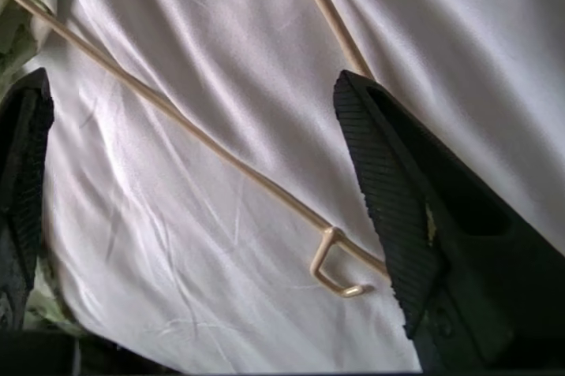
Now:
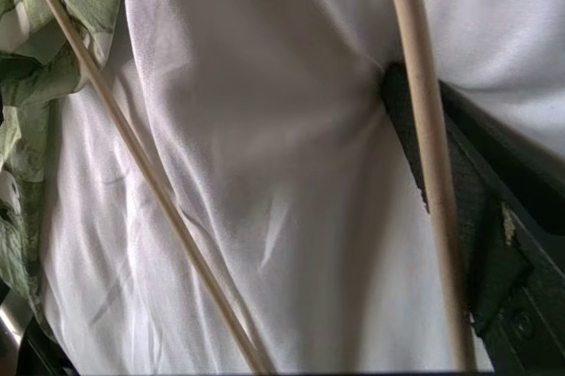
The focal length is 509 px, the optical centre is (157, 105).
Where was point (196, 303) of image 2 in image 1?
[173, 159]
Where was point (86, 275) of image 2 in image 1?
[89, 218]
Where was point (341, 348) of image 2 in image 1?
[261, 109]
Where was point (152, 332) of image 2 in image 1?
[153, 219]
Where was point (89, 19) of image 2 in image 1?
out of view
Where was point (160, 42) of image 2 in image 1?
out of view
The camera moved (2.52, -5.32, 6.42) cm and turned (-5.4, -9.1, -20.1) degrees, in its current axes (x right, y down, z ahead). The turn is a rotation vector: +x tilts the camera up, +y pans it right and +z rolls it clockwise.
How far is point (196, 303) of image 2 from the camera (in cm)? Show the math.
In image 1: (173, 159)
Lens distortion: small
Without the rotation = (173, 159) rotated by (5.4, 9.1, 20.1) degrees = (242, 129)
Disparity in y = 129 - 303 = -174 px
Pixels from centre = 129 - 105 = 24 px
Depth = (focal length * move down - pixels from centre * move ahead) / disparity = (509 * (-5.32) - 24 * 6.42) / (-174) = (-2707.88 - 154.08) / (-174) = -2861.96 / (-174) = 16.4 cm
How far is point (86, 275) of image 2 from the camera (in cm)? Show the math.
In image 1: (89, 218)
Lens distortion: small
Without the rotation = (89, 218) rotated by (5.4, 9.1, 20.1) degrees = (144, 153)
Disparity in y = 153 - 275 = -122 px
Pixels from centre = 153 - 105 = 48 px
Depth = (focal length * move down - pixels from centre * move ahead) / disparity = (509 * (-5.32) - 48 * 6.42) / (-122) = (-2707.88 - 308.16) / (-122) = -3016.04 / (-122) = 24.7 cm
